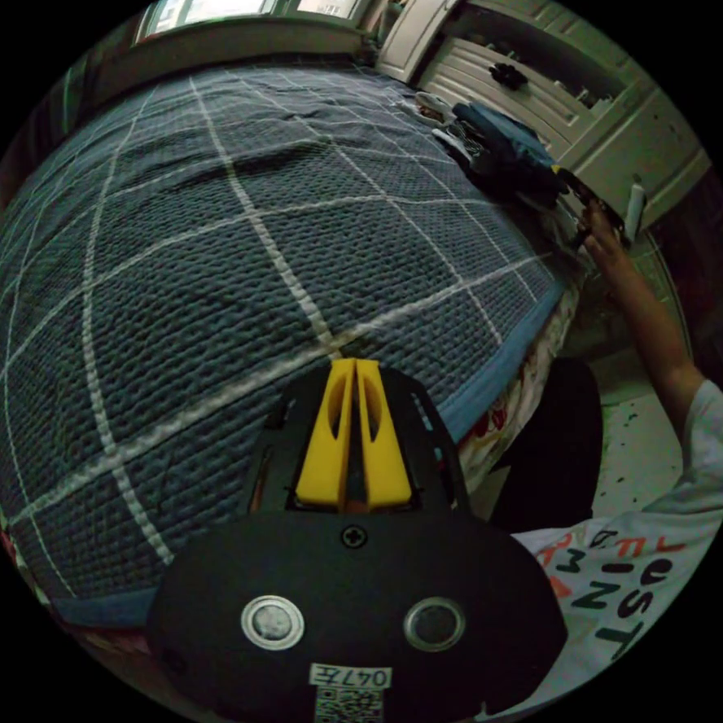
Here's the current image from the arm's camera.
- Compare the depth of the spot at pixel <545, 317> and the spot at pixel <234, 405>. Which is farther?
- the spot at pixel <545, 317>
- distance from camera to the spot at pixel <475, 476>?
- 9.7 inches
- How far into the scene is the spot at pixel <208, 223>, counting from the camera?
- 8.7 inches
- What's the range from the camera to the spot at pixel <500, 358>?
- 11.8 inches
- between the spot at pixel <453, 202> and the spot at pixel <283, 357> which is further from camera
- the spot at pixel <453, 202>
